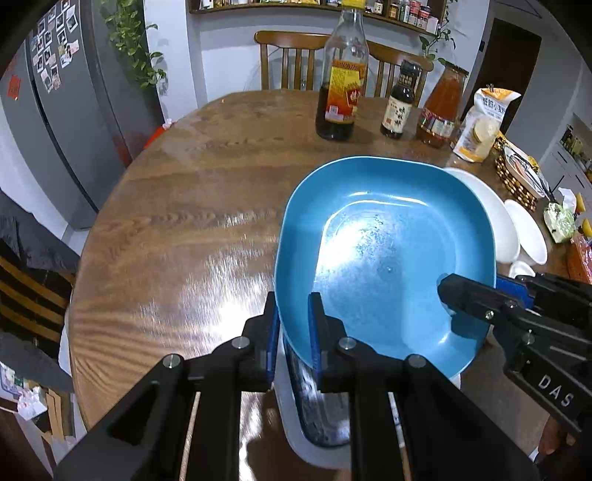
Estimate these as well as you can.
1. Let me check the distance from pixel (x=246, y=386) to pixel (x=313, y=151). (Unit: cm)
31.6cm
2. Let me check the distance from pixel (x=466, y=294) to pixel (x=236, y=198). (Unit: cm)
24.2cm
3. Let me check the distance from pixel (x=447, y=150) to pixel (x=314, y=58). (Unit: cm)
95.8cm
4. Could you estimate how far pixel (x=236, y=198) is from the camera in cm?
25.7cm
